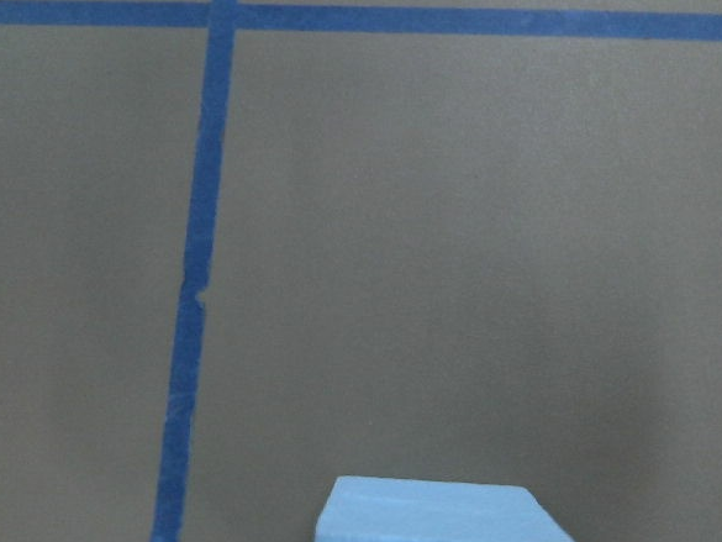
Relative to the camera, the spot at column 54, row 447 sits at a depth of 211 millimeters.
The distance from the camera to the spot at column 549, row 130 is 216 millimeters.
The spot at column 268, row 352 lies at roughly 214 millimeters from the camera.
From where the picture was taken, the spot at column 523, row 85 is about 219 millimeters away.
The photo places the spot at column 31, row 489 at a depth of 210 millimeters.
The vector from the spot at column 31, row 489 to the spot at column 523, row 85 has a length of 239 millimeters.
